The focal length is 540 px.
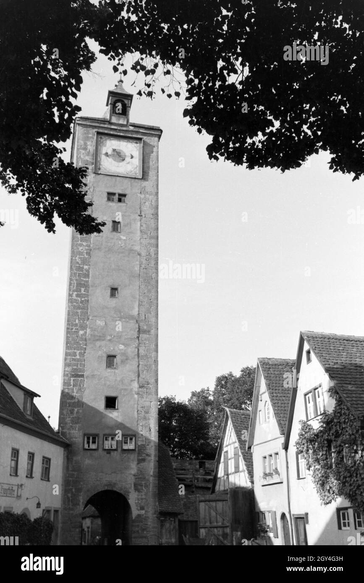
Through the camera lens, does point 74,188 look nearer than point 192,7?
No

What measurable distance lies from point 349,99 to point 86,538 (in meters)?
50.6

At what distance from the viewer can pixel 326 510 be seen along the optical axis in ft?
64.6

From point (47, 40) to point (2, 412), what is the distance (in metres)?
14.7

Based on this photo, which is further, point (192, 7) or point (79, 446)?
point (79, 446)

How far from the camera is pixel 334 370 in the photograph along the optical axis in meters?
20.6

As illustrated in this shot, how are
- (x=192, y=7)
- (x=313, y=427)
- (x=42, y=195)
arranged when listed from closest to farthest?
(x=192, y=7) → (x=42, y=195) → (x=313, y=427)

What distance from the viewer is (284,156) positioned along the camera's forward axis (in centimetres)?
963

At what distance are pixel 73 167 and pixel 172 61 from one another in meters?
3.06

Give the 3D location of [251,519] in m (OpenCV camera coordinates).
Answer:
(3.48, 11.41, 27.17)

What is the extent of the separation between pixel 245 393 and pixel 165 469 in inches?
1375

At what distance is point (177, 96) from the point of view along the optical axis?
9.84 metres

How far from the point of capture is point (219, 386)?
235ft

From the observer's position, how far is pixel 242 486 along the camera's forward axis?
99.3 feet

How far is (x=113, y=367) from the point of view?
97.2 ft

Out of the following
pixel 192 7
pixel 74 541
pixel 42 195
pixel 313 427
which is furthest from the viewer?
pixel 74 541

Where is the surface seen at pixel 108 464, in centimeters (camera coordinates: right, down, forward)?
(-374, 885, 2775)

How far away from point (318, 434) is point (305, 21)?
15.3m

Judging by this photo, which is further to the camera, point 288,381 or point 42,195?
point 288,381

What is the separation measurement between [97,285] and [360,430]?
17552 mm

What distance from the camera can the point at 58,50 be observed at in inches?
358

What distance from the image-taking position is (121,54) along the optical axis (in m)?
9.34

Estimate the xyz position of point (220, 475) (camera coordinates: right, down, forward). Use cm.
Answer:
(247, 1193, 3519)
